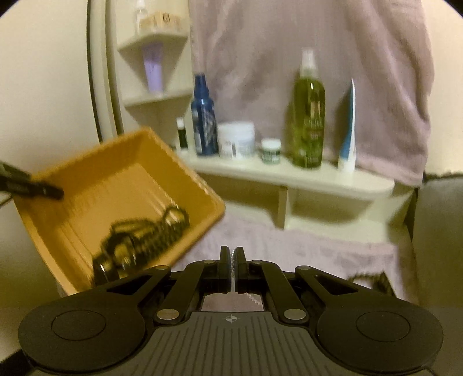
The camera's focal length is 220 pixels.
the small white jar at (270,145) real-world length	4.2cm
deeper object, the orange tray vs the green bottle	The orange tray
the small white jar at (270,145) depth (from camera)	32.8cm
straight-line distance the small white jar at (270,145) to the orange tray at (130,176)	24.8cm
